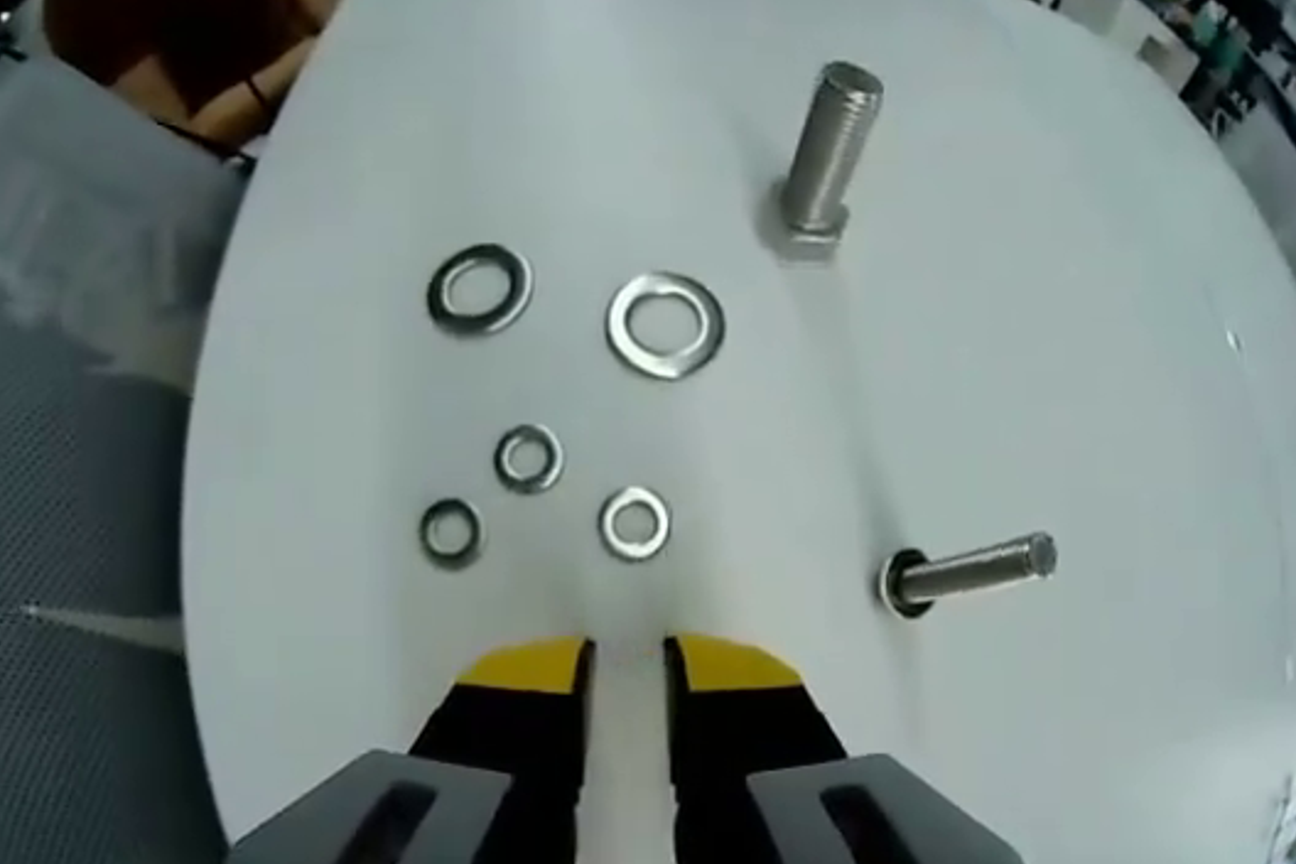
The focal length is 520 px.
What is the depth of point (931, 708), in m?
0.109
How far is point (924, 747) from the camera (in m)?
0.105
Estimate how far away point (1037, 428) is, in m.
0.138
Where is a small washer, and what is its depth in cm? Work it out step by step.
Position in the image: (668, 364)
Edge pixels: (607, 326), (722, 326)
Apparent span = 722 - 607 = 115 px
Real span: about 3.5 cm
Distance from the camera = focal length * real span / apparent span = 520 * 3.5 / 115 = 15.8 cm
